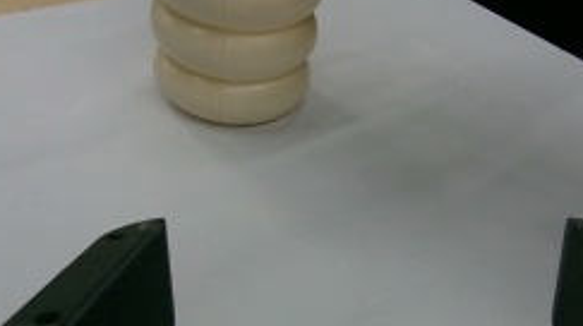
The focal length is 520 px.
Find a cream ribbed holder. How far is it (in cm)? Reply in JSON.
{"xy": [233, 20], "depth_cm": 28.1}
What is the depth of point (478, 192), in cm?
33.2
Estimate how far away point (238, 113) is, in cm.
32.4
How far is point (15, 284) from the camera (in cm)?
23.2
